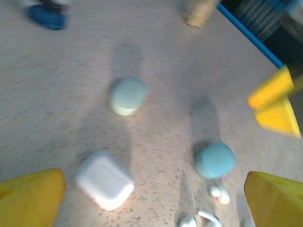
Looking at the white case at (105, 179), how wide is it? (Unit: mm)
Edge to edge, the white case at (105, 179) spans 60 mm.
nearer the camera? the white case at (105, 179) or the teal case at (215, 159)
Of the white case at (105, 179) and the teal case at (215, 159), the one in front from the camera's view is the white case.
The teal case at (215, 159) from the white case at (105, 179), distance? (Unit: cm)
Straight-line distance, the teal case at (215, 159) to the white case at (105, 179): 14.5 cm.
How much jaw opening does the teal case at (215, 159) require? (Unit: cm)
A grasp on the teal case at (215, 159) requires a jaw opening of about 5.8 cm.
